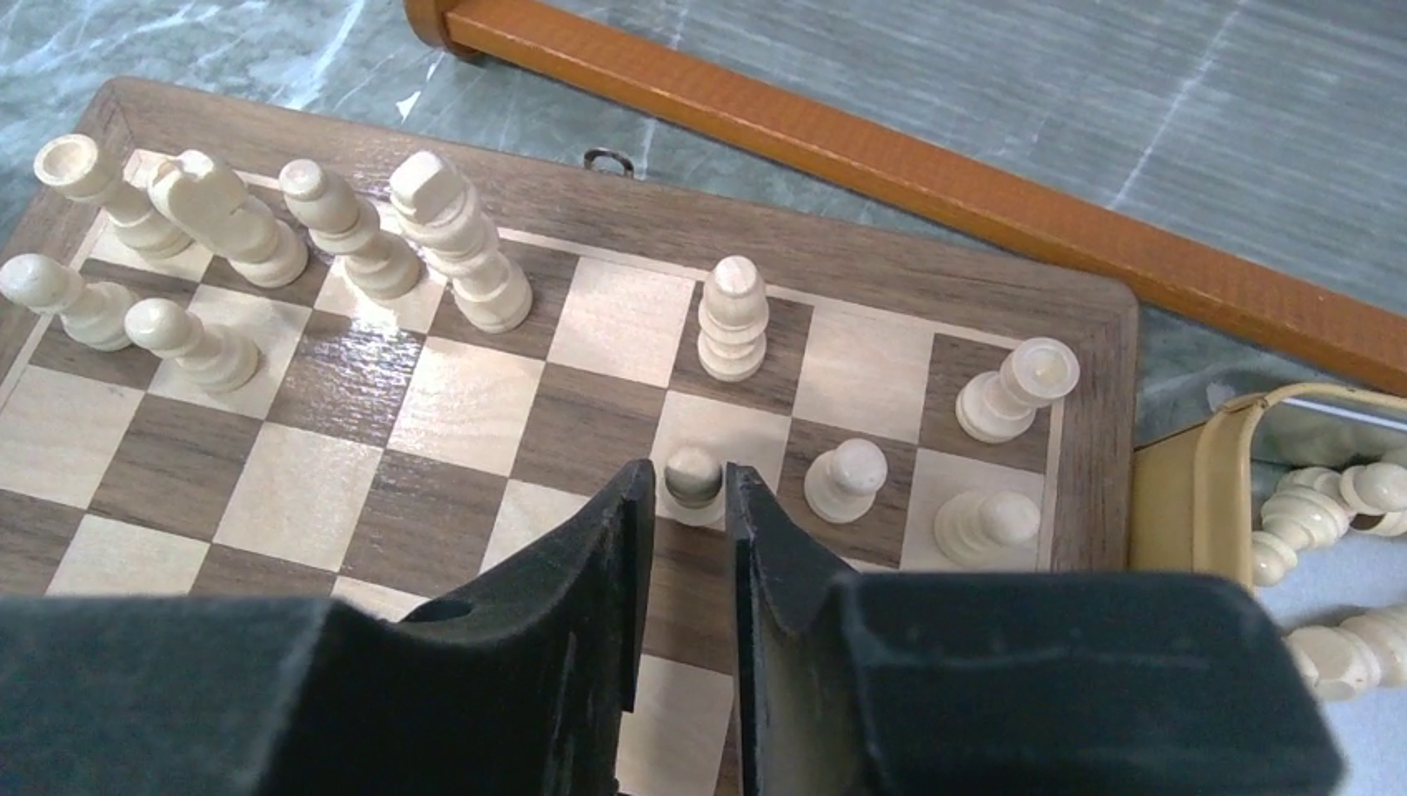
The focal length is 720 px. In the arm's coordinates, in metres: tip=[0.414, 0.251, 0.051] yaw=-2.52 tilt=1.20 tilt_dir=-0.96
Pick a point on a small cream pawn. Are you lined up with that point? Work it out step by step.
Small cream pawn: pixel (692, 473)
Where the gripper would land if it went straight down: (688, 484)
Gap right in the image ≈ 0.000 m
Gap up in the image ≈ 0.002 m
Image right, in the arm's axes = (cos(yaw), sin(yaw)) = (cos(-2.52), sin(-2.52)) = (-0.813, -0.582)
Image up, in the arm's axes = (-sin(yaw), cos(yaw)) = (0.582, -0.813)
Move = gap right × image right + gap up × image up = 0.000 × (-0.813, -0.582) + 0.002 × (0.582, -0.813) = (0.001, -0.002) m
New position = tip + move = (0.414, 0.251) + (0.001, -0.002) = (0.415, 0.249) m
Distance to move = √(0.001² + (-0.002)²) = 0.002 m
Lined up (within 0.02 m)? 0.002 < 0.02, so yes
